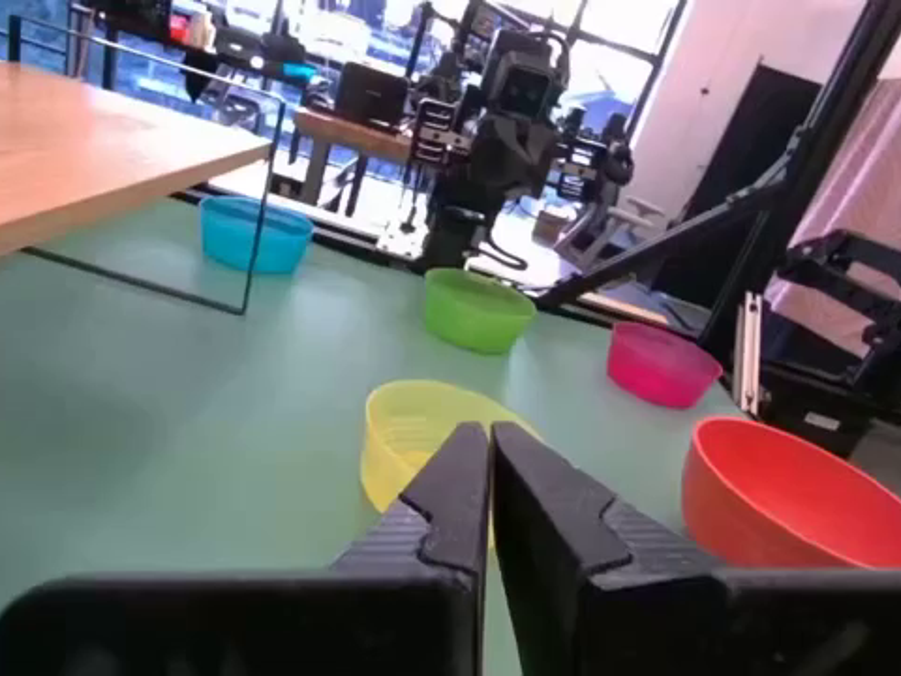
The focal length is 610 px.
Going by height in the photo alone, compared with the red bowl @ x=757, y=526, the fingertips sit higher.
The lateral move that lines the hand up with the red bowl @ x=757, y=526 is 16.8 centimetres right.
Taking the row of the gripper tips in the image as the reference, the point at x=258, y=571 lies below it.
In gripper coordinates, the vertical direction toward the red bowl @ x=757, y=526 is down.
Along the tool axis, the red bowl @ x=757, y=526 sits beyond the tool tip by 18.0 centimetres.
